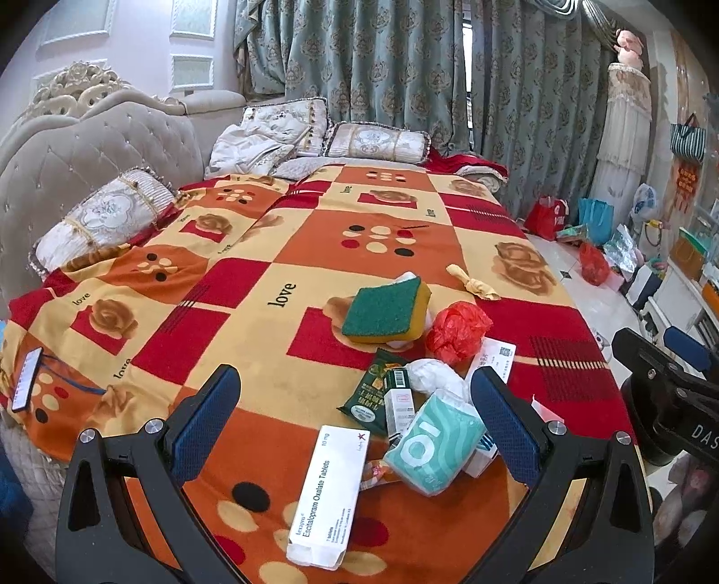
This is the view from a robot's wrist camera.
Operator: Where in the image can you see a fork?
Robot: not visible
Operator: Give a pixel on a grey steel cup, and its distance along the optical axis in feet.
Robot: not found
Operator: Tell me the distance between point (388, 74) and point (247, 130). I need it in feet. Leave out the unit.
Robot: 3.4
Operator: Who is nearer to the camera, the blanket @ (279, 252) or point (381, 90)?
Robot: blanket @ (279, 252)
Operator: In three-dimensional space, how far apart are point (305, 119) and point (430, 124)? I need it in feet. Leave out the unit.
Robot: 2.9
